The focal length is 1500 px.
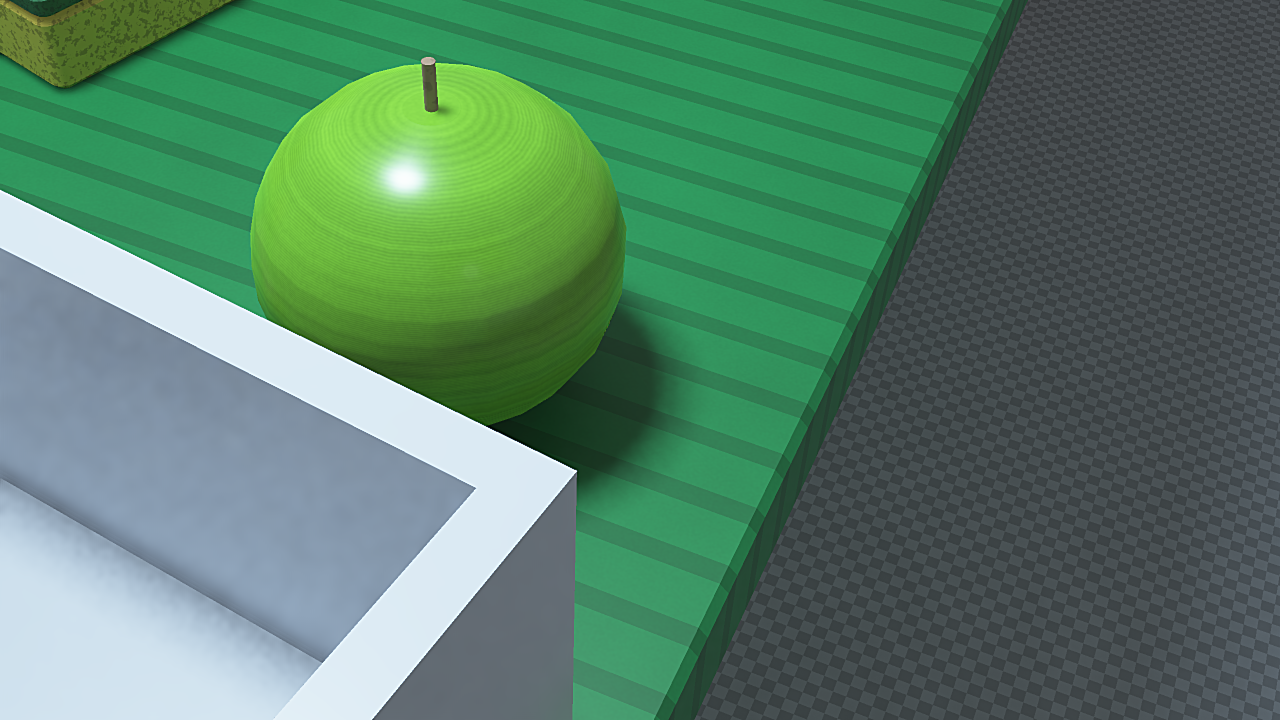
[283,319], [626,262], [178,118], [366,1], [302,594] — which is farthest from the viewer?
[366,1]

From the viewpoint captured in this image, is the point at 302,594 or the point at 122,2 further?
the point at 122,2

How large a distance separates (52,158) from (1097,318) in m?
1.247

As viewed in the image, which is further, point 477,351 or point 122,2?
point 122,2

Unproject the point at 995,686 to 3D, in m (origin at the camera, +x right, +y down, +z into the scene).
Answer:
(0.277, 0.254, 1.164)

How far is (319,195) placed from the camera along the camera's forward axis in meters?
0.265

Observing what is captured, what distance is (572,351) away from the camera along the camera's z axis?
11.08 inches

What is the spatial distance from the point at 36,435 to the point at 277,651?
0.058 m

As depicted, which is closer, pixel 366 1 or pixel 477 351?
pixel 477 351

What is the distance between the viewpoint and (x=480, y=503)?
19.9 centimetres

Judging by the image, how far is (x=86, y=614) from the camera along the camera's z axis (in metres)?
0.269

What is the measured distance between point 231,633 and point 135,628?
0.056 ft

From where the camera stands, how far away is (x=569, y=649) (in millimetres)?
232

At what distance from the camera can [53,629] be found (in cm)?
26.6

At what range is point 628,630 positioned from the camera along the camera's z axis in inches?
10.81

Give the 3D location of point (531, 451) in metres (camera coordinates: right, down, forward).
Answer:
(-0.015, 0.013, 0.205)

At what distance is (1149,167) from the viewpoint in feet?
5.361

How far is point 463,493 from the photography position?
0.666 feet

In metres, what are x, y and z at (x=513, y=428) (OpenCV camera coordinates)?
(-0.026, 0.014, 0.308)

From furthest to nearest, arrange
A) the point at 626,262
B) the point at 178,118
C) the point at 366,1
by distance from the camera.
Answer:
the point at 366,1 > the point at 178,118 > the point at 626,262

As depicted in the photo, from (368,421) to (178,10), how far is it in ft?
0.758

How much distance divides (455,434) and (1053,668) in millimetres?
1058

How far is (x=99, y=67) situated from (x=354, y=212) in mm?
160
